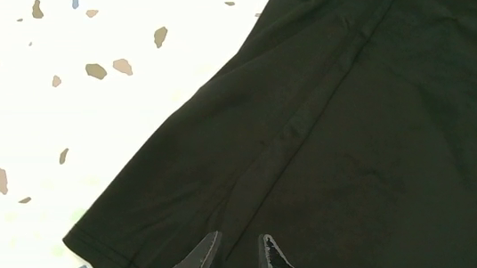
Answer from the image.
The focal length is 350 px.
Q1. what's the forward distance to the black fabric at (365, 134) from the fingertips along the approach axis
A1. 124 mm.

Q2. I need to center on the black fabric at (365, 134). Shift left or right?
A2. Right.

